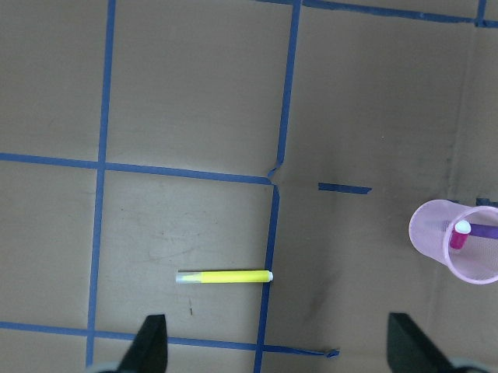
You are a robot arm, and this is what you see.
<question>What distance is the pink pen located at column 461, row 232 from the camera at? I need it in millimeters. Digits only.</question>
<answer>407</answer>
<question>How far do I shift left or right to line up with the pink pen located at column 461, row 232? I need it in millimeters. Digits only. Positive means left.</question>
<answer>-226</answer>
